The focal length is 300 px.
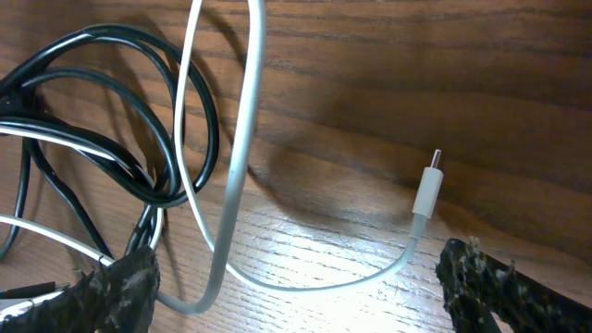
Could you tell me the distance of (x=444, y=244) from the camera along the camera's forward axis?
112mm

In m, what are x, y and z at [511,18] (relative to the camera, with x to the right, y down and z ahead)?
(0.073, -0.049, 0.099)

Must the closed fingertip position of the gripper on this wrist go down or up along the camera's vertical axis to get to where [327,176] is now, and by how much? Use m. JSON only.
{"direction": "up", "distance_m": 0.030}

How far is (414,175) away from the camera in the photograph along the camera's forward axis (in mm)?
114

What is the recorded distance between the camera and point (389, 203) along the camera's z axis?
0.118 meters

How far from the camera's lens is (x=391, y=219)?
11.8 cm

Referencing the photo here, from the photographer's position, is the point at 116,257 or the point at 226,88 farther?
the point at 116,257

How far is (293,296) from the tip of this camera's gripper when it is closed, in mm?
49

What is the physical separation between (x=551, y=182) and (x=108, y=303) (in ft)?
0.450

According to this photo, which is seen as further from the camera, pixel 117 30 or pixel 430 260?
pixel 117 30

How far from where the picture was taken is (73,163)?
7.30 inches

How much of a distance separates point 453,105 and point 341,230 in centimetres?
6.4

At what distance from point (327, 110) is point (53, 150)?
0.183 metres

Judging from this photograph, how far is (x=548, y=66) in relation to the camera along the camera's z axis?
0.096 m

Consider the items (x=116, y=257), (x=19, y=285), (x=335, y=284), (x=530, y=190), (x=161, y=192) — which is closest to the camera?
(x=530, y=190)

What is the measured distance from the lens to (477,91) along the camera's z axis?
0.104 metres

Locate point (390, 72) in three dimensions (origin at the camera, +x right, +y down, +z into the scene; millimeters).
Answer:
(37, -35, 114)

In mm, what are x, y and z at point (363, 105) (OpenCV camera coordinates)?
(28, -23, 119)

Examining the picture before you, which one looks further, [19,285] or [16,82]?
[19,285]

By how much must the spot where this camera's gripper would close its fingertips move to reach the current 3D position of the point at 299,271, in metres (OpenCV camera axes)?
(0.003, 0.013, 0.040)

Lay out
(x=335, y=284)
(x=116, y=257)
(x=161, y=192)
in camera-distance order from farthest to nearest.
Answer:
(x=116, y=257), (x=161, y=192), (x=335, y=284)

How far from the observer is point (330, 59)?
122 millimetres

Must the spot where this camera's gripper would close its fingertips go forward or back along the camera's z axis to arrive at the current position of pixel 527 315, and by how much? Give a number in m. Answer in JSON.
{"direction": "back", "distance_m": 0.030}

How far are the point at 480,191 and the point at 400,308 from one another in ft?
0.182

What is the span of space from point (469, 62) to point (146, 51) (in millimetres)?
141

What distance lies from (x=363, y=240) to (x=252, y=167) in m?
0.058

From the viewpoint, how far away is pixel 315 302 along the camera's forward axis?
133mm
